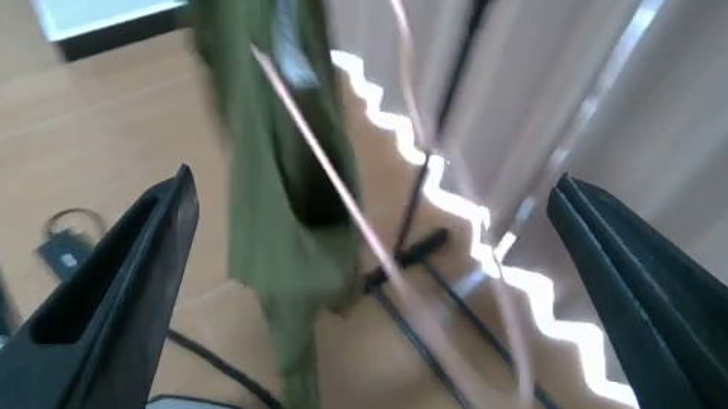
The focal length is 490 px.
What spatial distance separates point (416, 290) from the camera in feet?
4.10

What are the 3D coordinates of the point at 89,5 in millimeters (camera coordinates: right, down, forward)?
(-963, -701, 1668)

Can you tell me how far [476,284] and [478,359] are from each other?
0.19m

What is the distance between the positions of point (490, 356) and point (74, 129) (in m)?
1.40

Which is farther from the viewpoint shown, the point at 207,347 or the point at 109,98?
the point at 109,98

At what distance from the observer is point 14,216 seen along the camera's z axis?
1.33 metres

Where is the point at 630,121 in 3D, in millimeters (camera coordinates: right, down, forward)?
(442, -138, 832)

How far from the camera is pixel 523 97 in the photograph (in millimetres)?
1004

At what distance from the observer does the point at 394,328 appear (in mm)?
1189

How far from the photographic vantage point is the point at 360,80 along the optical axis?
5.056ft

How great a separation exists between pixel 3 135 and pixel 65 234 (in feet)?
1.72

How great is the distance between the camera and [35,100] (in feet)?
5.15

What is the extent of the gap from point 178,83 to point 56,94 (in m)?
0.41

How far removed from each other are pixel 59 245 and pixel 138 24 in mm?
934

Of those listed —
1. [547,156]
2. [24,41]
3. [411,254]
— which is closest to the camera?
[547,156]

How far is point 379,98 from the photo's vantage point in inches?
58.95

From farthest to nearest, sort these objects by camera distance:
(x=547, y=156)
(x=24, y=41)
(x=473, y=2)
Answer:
(x=24, y=41) → (x=547, y=156) → (x=473, y=2)

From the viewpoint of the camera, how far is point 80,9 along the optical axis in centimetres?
165.9

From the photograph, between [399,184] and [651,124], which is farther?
[399,184]

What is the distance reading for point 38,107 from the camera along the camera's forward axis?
1553mm

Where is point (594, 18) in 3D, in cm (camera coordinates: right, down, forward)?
(36.6, -29.6, 79.6)

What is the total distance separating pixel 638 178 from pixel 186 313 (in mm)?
1020

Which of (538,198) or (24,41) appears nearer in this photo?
(538,198)
